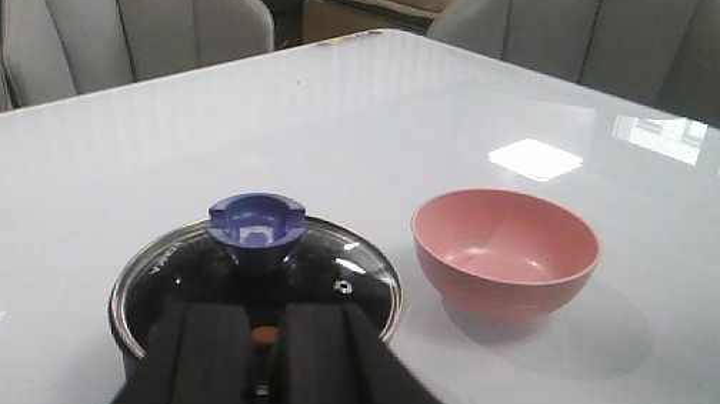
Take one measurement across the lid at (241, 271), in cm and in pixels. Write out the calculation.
Real size: about 16.5 cm
Edge pixels: (118, 281), (387, 261)
Size in the image = sqrt((387 - 118)^2 + (281 - 261)^2) = 270 px
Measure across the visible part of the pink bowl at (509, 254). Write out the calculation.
Real size: about 12.7 cm
Edge pixels: (413, 227), (588, 278)
Size in the image = sqrt((588 - 413)^2 + (278 - 227)^2) = 182 px
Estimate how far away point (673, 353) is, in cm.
49.7
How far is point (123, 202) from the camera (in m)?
0.691
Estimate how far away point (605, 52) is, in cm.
108.7
